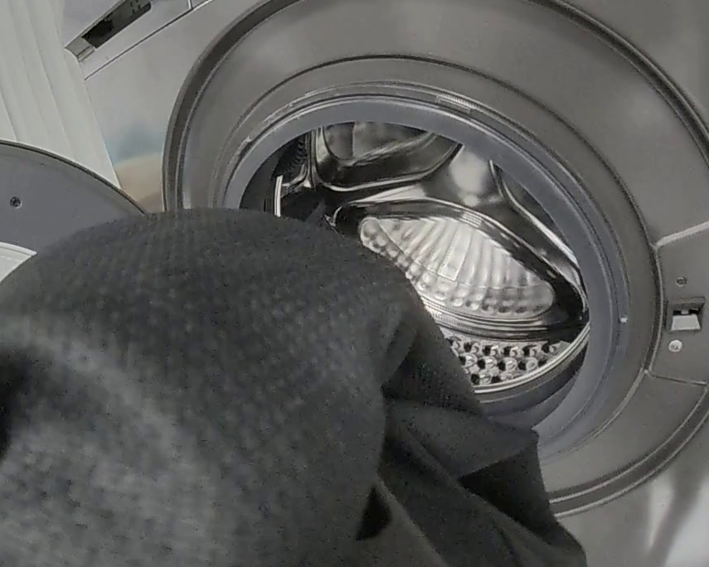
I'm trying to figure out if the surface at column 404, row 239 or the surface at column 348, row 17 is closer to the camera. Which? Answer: The surface at column 348, row 17
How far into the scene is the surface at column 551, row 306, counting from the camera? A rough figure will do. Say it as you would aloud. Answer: Sixty-one centimetres
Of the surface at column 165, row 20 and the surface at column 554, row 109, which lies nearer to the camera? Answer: The surface at column 554, row 109
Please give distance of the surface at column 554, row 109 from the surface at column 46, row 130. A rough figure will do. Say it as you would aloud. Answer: One hundred sixty-seven centimetres
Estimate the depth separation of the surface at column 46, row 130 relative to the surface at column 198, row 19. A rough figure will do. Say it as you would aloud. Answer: Ninety-eight centimetres
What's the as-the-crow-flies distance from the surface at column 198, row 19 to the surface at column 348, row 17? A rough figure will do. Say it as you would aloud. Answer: Thirteen centimetres
